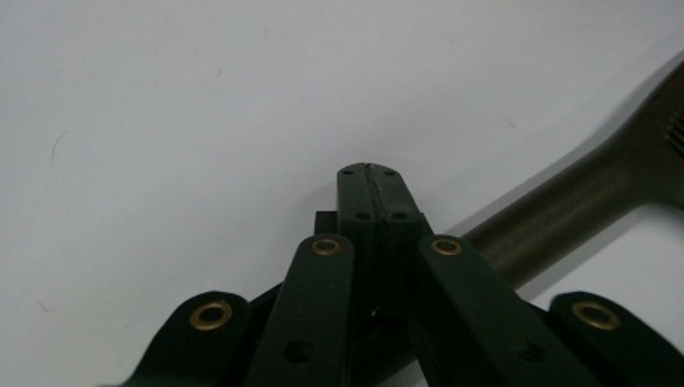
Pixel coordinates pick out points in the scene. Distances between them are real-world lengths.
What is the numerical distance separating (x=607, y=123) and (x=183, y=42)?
6.61 inches

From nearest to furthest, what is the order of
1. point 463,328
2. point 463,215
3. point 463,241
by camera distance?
point 463,328
point 463,241
point 463,215

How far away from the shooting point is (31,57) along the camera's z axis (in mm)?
165

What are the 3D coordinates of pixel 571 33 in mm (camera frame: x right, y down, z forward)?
(84, -59, 127)

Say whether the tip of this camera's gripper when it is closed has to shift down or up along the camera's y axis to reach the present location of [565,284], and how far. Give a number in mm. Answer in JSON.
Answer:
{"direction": "down", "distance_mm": 18}

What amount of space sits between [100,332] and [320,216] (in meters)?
0.08

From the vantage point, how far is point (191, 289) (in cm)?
11.3

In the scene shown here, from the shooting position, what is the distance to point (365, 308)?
0.08 m

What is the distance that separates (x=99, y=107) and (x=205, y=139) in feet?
0.18

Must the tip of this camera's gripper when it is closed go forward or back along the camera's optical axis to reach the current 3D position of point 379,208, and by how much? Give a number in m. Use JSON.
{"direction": "back", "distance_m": 0.028}

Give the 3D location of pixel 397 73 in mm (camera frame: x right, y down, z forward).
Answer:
(21, -45, 132)

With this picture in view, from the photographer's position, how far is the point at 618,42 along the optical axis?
12.3cm

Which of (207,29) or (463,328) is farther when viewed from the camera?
(207,29)

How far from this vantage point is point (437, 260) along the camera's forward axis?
0.07 m

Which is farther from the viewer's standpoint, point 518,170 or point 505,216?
point 518,170

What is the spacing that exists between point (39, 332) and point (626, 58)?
22.0 cm

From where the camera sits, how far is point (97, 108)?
0.15 meters

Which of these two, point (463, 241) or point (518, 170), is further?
point (518, 170)

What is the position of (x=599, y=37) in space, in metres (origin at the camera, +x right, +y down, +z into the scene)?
(0.093, -0.056, 0.125)

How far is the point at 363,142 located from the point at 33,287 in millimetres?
126

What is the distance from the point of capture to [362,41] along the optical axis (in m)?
0.14

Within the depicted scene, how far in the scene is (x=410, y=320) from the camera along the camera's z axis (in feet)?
0.26

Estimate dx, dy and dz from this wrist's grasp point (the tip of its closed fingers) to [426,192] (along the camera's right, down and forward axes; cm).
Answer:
(1.8, -0.8, 0.0)

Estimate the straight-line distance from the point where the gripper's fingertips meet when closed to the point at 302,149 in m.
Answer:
0.04

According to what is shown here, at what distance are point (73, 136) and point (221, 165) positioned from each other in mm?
70

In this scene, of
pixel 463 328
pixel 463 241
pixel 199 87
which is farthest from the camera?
pixel 199 87

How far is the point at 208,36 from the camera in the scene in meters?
0.15
